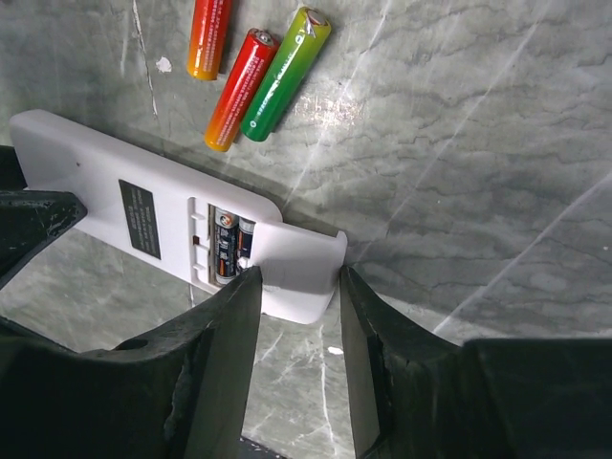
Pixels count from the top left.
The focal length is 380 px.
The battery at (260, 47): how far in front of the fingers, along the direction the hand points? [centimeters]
2.9 cm

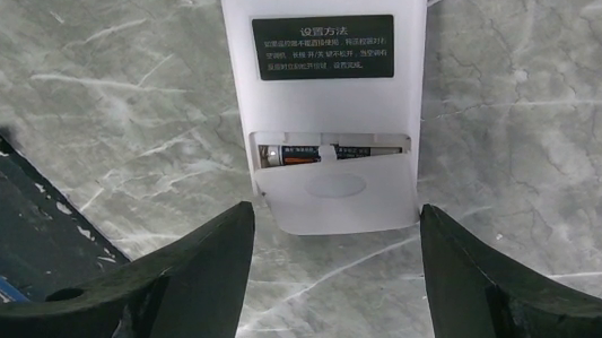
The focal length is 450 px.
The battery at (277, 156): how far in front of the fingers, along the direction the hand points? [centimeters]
0.6 cm

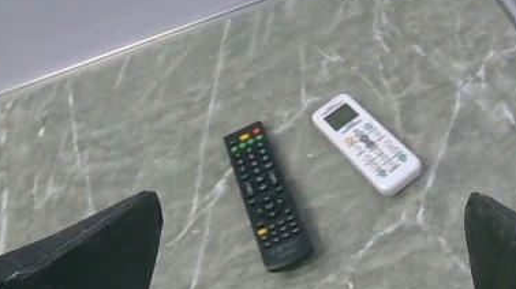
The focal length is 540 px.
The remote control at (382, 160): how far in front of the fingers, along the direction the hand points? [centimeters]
23.9 cm

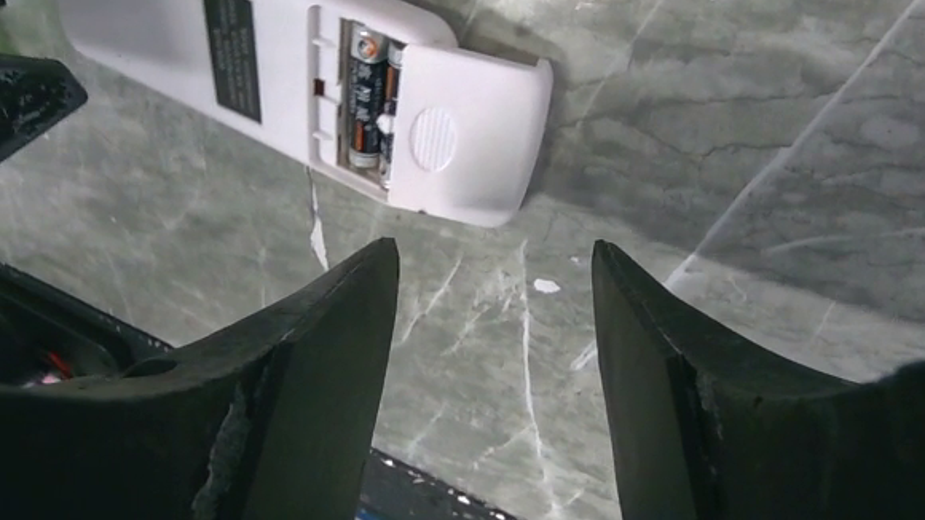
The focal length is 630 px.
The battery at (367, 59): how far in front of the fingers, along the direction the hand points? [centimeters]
3.8 cm

